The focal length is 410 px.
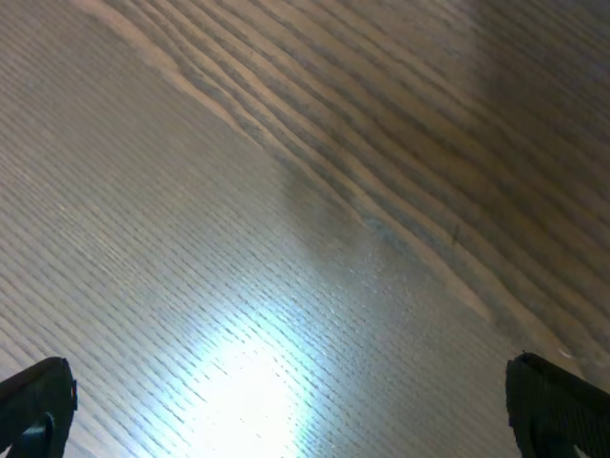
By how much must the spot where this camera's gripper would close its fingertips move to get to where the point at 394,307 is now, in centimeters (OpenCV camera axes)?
(4.5, 0.5, 10.9)

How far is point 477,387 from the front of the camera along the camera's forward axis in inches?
7.87

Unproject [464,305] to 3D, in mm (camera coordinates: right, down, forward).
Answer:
(78, 37, 200)

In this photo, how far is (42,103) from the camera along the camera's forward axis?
0.222 metres

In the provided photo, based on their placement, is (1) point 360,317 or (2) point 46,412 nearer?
(2) point 46,412

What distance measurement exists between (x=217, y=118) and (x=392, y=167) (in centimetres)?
9.2

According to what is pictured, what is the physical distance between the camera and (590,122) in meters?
0.192

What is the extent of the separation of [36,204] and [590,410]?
0.832ft

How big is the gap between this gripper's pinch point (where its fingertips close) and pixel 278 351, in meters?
0.120

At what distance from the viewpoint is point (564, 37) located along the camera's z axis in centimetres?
19.2

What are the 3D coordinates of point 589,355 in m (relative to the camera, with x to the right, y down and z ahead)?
(0.135, 0.060, 0.194)

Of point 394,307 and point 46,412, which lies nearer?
point 46,412

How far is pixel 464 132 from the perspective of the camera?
0.650 feet

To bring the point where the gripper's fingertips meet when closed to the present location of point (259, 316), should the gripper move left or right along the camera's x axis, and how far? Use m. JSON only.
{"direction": "left", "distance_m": 0.022}

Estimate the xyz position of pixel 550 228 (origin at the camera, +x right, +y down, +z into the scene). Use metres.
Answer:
(0.117, 0.000, 0.195)

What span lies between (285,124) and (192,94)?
0.051 metres

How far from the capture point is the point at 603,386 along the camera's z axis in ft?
0.636

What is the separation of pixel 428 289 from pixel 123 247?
0.159 metres

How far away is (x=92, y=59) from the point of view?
0.219m

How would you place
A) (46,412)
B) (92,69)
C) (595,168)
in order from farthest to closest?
(92,69)
(595,168)
(46,412)

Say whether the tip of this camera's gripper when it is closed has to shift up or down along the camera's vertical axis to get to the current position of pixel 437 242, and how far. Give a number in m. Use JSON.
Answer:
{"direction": "up", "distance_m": 0.027}

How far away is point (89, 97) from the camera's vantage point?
219 millimetres

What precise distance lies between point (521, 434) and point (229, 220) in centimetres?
16.1

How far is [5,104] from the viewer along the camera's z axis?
225 mm

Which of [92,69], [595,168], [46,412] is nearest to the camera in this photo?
[46,412]

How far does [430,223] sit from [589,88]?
0.097 metres
